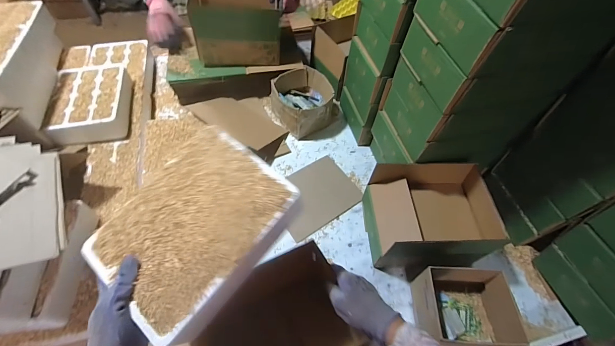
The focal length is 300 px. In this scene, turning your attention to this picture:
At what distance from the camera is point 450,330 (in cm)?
61.4

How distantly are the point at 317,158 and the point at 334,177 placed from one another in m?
0.083

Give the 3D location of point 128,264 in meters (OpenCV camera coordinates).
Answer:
(-0.218, 0.112, 0.362)

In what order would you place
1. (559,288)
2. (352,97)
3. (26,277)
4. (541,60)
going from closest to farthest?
1. (26,277)
2. (541,60)
3. (559,288)
4. (352,97)

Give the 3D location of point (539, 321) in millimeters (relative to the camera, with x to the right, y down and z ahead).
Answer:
(521, 335, 666)

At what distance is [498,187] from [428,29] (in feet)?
1.586

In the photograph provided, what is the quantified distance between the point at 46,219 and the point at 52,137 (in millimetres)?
440

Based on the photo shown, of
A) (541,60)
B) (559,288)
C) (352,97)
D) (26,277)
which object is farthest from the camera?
(352,97)

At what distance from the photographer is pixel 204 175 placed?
1.347ft

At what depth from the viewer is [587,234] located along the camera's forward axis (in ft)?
1.939

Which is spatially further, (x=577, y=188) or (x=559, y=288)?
(x=559, y=288)

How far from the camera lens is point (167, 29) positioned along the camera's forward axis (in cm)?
92.8

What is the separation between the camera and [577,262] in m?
0.617

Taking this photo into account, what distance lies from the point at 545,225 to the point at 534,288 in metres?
0.160

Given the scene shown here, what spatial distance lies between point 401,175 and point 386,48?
299mm

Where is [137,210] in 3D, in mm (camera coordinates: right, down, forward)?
(-228, 51, 398)

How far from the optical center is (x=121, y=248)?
1.260 feet

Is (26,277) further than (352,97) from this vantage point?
No

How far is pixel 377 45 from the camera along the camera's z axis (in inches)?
28.84

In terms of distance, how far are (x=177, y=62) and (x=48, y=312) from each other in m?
0.727

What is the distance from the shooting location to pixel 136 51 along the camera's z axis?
106.4 cm

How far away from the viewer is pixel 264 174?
405mm

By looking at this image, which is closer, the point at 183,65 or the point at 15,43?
the point at 15,43
